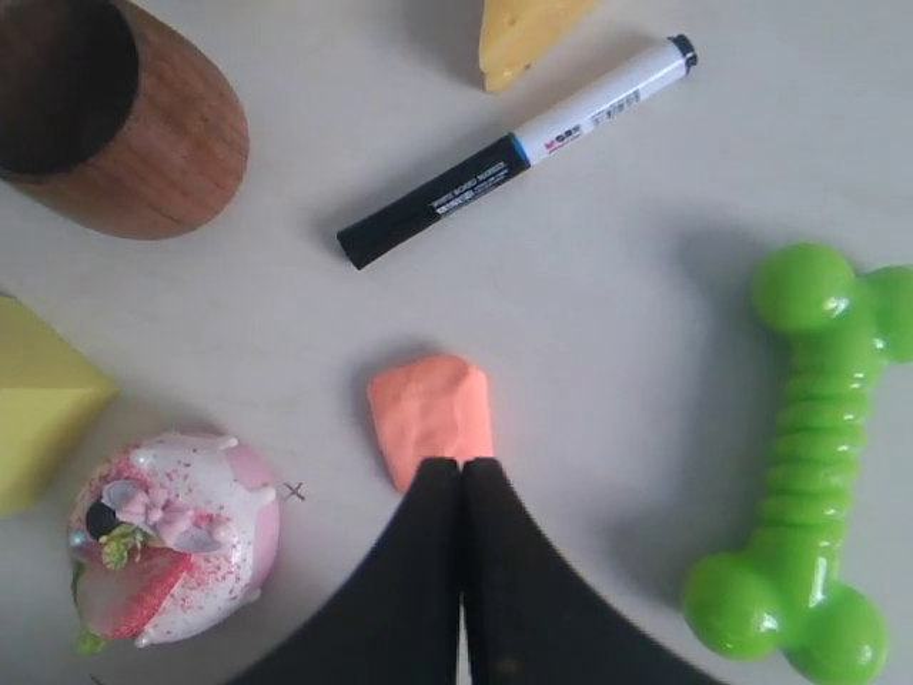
<question>I need to point straight at the cheese wedge at (x=521, y=29). How much left/right, how much up/down in mm?</question>
<answer>24 mm right and 81 mm up to line up with the cheese wedge at (x=521, y=29).</answer>
<question>I need the offset from my fingertips to the green bone toy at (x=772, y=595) along my own left/right, up/down and forward/back axes. (in mm)</question>
<answer>Roughly 95 mm right, 81 mm down and 70 mm forward.</answer>
<question>Still short of the yellow block at (x=54, y=393) after the jaws advance 200 mm straight ahead? Reply YES or NO.</question>
<answer>NO</answer>
<question>L/R offset to the yellow block at (x=54, y=393) from the tips in mm?</question>
<answer>About 140 mm left.</answer>
<question>Project the fingertip-to-cheese wedge at (x=521, y=29) vector onto the approach axis: how long is it in mm?</question>
<answer>The cheese wedge at (x=521, y=29): 166 mm.</answer>
